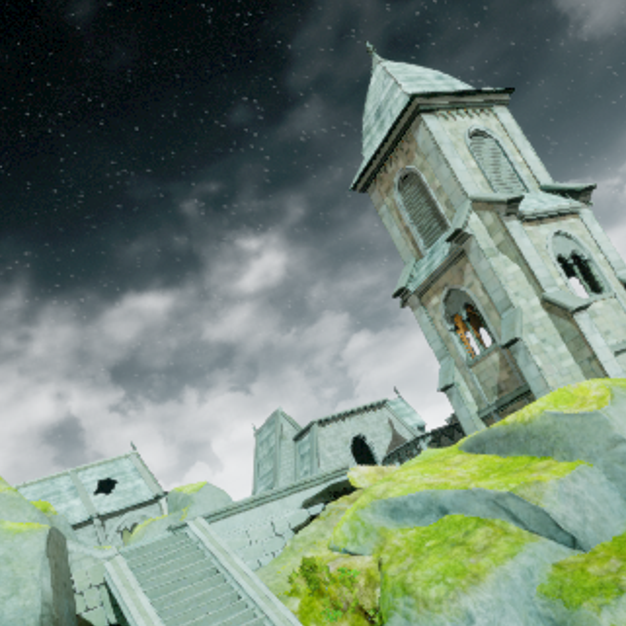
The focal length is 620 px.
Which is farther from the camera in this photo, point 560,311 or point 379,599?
point 560,311

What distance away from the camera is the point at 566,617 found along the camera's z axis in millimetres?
12377

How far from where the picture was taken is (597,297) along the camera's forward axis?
25.2m

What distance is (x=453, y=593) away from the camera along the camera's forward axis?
12.9 m

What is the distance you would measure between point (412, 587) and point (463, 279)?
15.3m

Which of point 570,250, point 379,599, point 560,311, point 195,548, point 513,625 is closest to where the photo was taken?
point 513,625

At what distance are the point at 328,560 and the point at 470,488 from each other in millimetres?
4052

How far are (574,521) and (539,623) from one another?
2.67 meters

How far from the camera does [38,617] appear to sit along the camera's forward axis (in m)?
9.51

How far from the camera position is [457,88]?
30.8 metres

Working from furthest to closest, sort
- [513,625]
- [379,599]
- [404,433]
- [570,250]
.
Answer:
[404,433], [570,250], [379,599], [513,625]

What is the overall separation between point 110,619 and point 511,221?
20000mm

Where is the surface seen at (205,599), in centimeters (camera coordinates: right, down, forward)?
(-256, 687, 1394)

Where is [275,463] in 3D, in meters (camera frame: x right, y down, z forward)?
(-2.71, 10.83, 43.26)

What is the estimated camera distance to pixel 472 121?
96.3ft

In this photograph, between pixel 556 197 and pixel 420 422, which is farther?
pixel 420 422

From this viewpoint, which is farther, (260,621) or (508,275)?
(508,275)

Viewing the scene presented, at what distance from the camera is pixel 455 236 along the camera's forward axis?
84.7 ft

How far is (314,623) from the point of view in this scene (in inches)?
538

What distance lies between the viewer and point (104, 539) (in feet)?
156

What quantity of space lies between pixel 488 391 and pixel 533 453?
8995 mm

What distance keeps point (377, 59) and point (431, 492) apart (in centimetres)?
2366

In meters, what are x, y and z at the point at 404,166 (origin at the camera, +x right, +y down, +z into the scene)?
(3.88, -6.23, 29.42)
